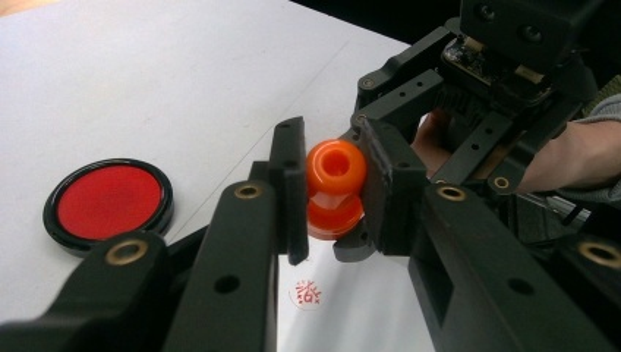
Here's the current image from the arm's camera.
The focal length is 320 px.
- How far does the camera sit from the point at (343,332), in inches? Roughly is fine. Digits only.
= 7
- What depth does the camera see the point at (352,320) at, in inches? Roughly is fine. Digits only.
= 7
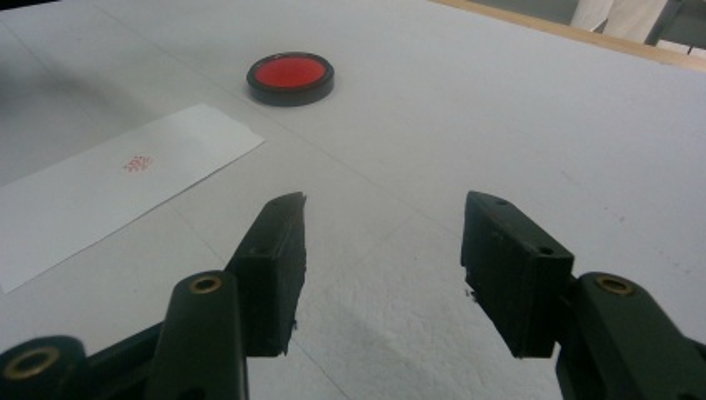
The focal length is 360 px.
- How far does the camera sit from the point at (112,249), in inches? Roughly is fine. Digits only.
= 7
- What depth does the camera see the point at (77,332) at, in inches? Roughly is fine. Digits only.
= 6
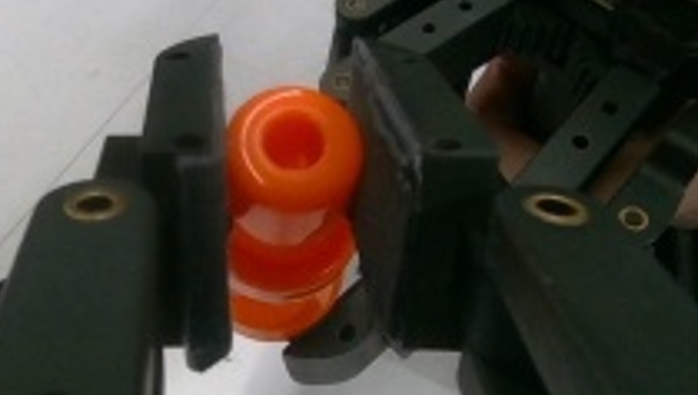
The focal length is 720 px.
- How far does the camera sit from the point at (619,290), in inches? Roughly is fine. Digits only.
= 3
- What depth does the camera see the point at (84,160) at, in inches? Roughly is fine. Digits only.
= 9
